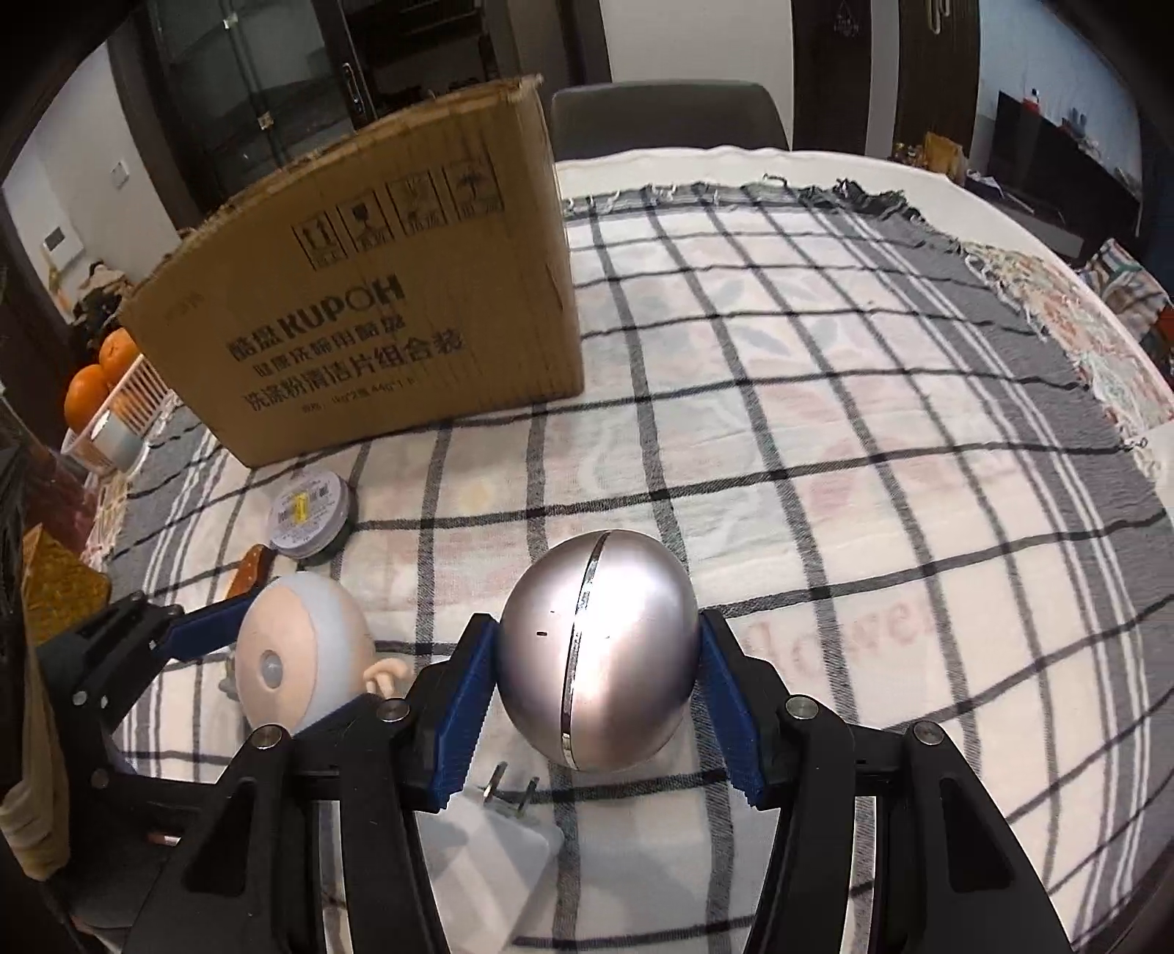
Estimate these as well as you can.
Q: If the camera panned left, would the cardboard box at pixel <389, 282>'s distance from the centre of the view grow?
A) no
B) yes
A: A) no
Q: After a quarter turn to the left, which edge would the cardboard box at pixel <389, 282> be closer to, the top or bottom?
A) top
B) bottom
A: B) bottom
